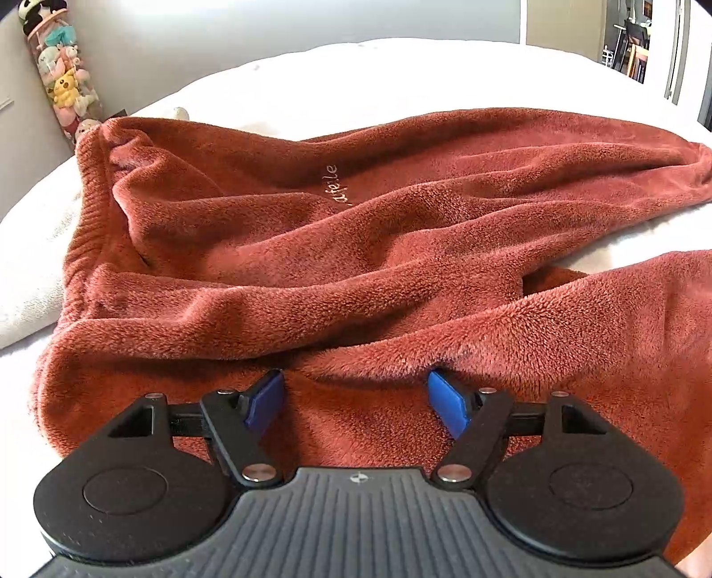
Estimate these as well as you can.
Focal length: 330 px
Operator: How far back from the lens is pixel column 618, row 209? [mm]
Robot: Roughly 220 mm from the viewpoint.
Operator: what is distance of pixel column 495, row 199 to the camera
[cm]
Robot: 21.6 cm, roughly.
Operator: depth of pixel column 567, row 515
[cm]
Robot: It's 4.1 cm away.
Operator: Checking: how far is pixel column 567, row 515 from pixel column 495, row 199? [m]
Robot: About 0.215 m, straight-line.
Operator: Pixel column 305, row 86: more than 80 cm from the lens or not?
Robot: No.
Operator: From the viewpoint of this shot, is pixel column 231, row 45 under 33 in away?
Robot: No.
